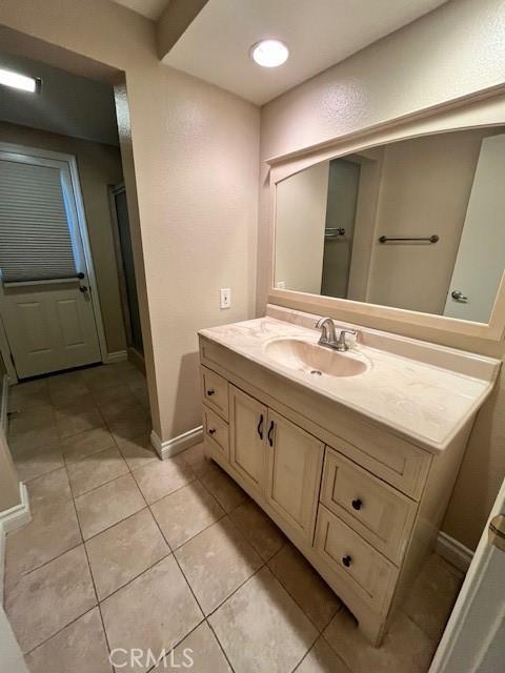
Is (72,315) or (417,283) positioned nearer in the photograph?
(417,283)

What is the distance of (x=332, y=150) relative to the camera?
4.26ft

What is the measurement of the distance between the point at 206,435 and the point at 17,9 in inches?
76.2

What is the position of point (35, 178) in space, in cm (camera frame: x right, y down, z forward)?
(-186, -136, 236)

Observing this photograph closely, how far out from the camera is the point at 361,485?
83 cm

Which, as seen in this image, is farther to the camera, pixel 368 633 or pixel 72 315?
pixel 72 315

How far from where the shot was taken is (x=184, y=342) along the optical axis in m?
1.66

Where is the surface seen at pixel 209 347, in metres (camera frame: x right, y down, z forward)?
(-0.22, 0.06, 1.41)

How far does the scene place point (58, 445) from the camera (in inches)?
73.3

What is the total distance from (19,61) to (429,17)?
6.27 feet

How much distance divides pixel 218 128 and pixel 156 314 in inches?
41.7

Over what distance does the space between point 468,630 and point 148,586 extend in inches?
43.6

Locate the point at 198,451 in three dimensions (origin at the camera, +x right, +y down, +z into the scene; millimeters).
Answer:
(-358, 762, 1820)

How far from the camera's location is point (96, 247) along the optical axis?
109 inches

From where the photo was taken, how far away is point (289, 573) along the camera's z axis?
114 centimetres

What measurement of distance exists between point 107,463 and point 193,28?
2.17 meters

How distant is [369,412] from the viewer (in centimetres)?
76

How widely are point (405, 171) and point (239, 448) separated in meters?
1.42

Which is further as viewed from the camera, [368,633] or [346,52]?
[346,52]

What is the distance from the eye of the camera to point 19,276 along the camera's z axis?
2447 millimetres

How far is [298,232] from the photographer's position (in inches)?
63.8

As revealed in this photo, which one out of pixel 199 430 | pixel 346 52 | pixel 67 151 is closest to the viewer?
pixel 346 52

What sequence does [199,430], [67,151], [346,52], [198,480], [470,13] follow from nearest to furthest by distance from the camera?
[470,13] < [346,52] < [198,480] < [199,430] < [67,151]
